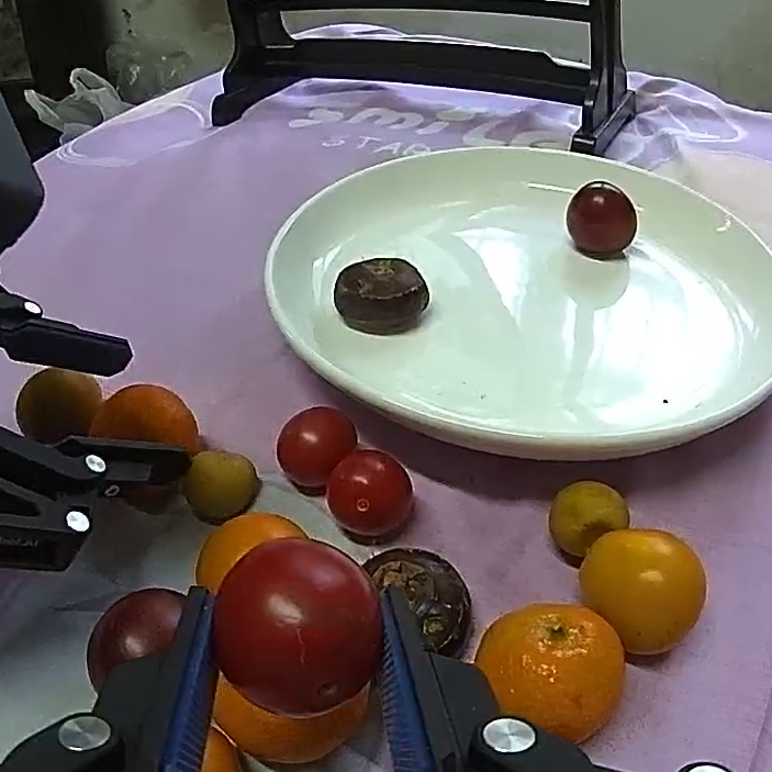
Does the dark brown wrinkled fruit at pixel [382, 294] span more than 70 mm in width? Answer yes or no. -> no
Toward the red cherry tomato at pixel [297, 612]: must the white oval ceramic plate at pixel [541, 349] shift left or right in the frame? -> left
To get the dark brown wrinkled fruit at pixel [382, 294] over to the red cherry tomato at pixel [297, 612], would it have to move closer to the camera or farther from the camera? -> closer
